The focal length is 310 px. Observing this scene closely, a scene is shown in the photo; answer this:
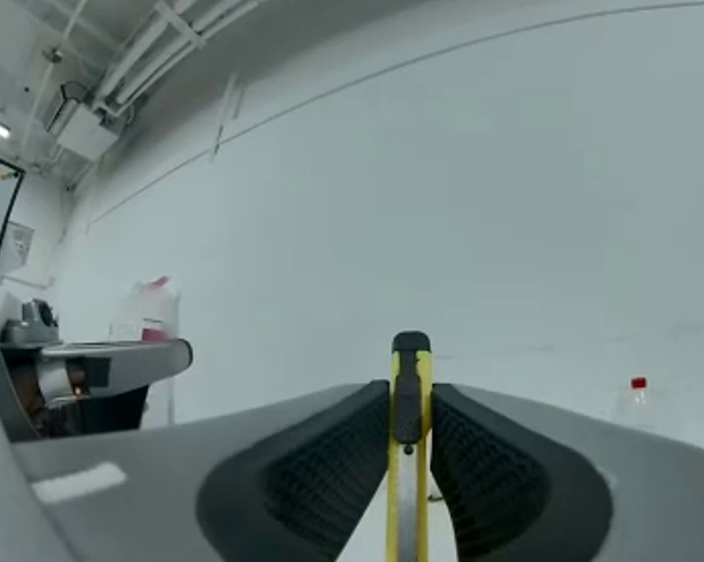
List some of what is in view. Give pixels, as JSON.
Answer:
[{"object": "yellow utility knife", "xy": [404, 496]}]

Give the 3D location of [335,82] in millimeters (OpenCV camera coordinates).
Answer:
(-97, -843, 1162)

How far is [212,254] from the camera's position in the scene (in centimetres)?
135.3

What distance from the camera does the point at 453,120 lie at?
836 millimetres

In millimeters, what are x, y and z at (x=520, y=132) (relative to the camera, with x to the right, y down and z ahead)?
(467, -415, 713)

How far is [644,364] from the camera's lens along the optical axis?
0.479m

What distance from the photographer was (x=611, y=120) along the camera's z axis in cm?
56.9

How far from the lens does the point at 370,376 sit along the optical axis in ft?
2.767

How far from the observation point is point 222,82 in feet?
5.910

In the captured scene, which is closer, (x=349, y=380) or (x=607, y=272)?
(x=607, y=272)

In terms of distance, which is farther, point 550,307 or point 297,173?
point 297,173

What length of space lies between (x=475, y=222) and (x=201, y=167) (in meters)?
1.524

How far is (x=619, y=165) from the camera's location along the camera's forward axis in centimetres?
55.3

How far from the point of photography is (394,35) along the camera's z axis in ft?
3.597

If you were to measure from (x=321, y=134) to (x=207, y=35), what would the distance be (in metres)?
1.100

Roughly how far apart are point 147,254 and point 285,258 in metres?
1.223

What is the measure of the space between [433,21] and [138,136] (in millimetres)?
2809

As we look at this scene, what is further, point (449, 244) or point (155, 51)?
point (155, 51)
